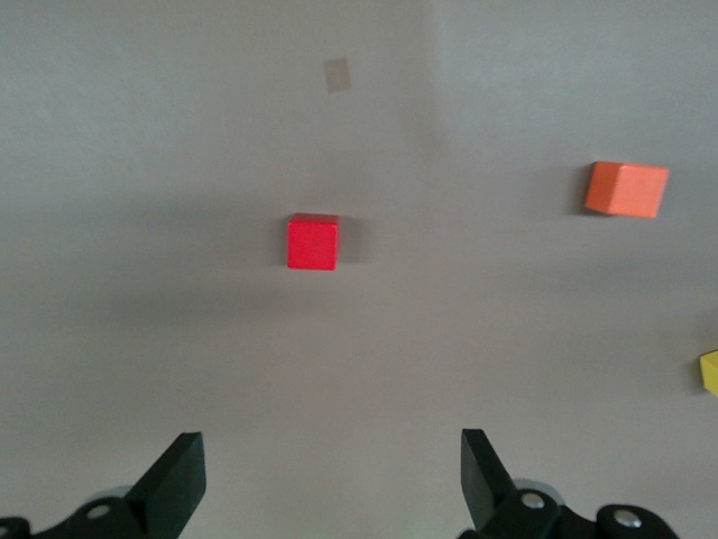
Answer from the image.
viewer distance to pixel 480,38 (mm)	415
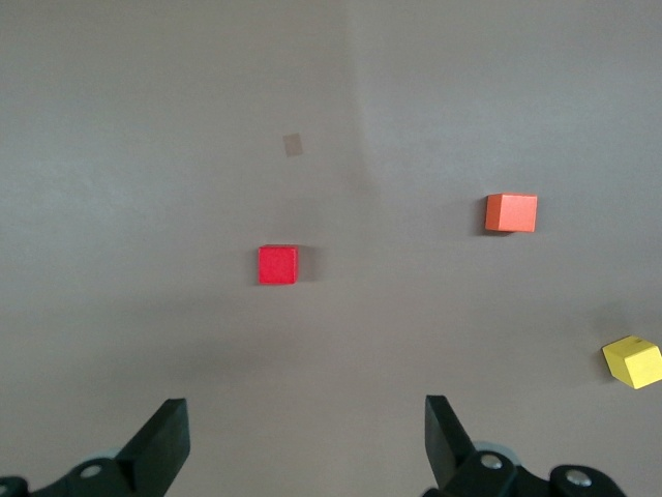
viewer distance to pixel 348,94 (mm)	549
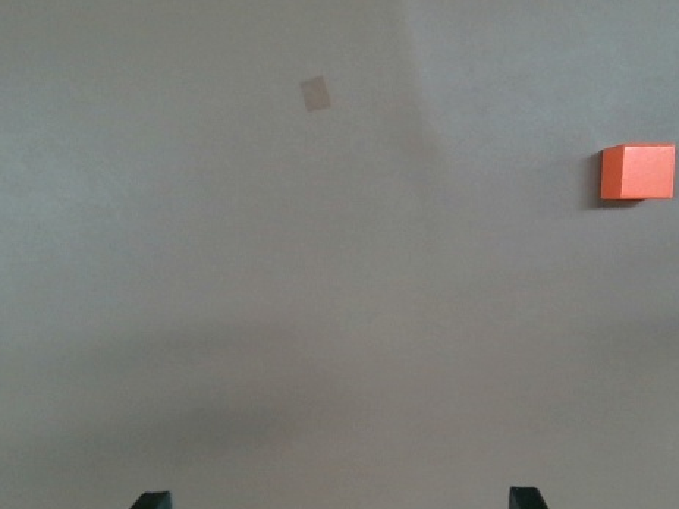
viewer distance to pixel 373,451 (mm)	586
